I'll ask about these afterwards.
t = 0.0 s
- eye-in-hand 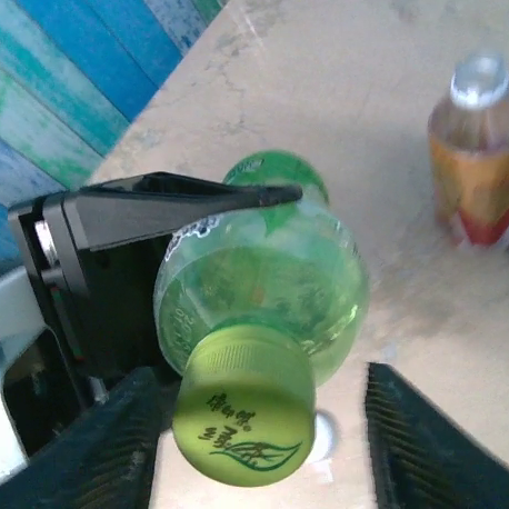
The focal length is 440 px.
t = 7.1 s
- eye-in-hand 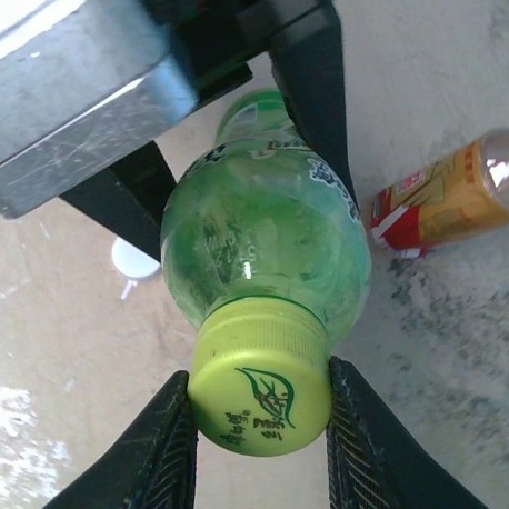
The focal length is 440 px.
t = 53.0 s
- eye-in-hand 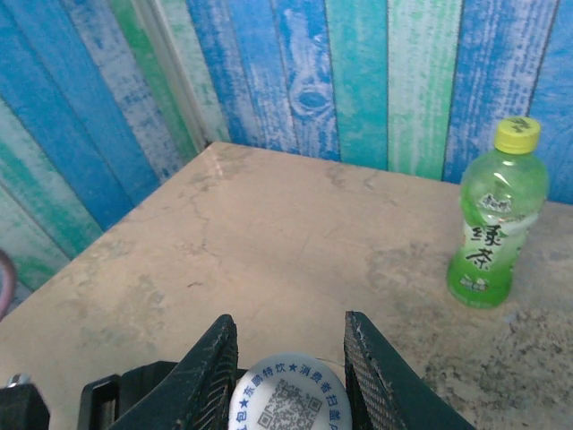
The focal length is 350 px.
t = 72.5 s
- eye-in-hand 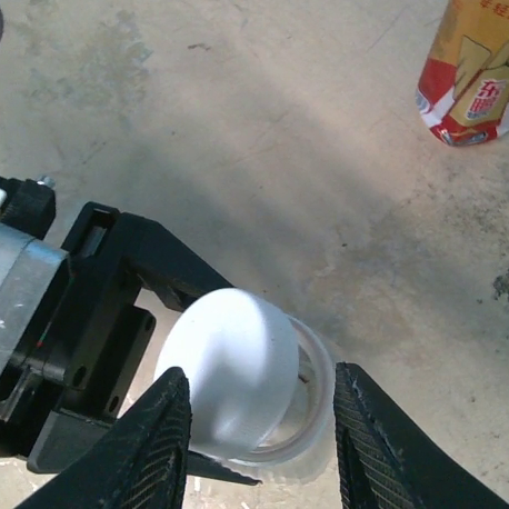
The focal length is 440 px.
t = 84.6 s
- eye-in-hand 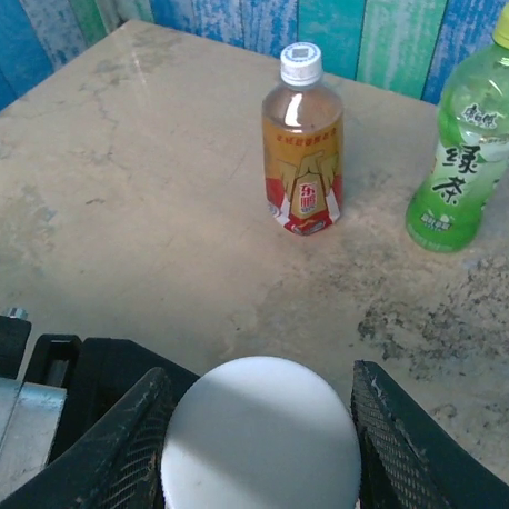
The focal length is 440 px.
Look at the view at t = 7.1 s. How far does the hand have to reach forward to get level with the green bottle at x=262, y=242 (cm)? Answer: 2.5 centimetres
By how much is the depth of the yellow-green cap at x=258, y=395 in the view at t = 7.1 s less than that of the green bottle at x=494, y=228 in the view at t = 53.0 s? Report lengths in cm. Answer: 22.8 centimetres
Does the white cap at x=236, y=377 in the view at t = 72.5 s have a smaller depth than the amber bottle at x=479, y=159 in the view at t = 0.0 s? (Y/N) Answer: Y
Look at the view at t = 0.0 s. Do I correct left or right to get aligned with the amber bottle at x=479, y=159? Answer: right
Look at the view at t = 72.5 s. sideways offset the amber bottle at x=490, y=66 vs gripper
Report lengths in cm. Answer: right: 13.4 centimetres
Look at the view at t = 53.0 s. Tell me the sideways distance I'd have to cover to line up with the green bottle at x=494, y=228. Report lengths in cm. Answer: right: 18.2 centimetres
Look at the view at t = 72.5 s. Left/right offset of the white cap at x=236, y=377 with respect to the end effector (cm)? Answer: left: 0.6 centimetres
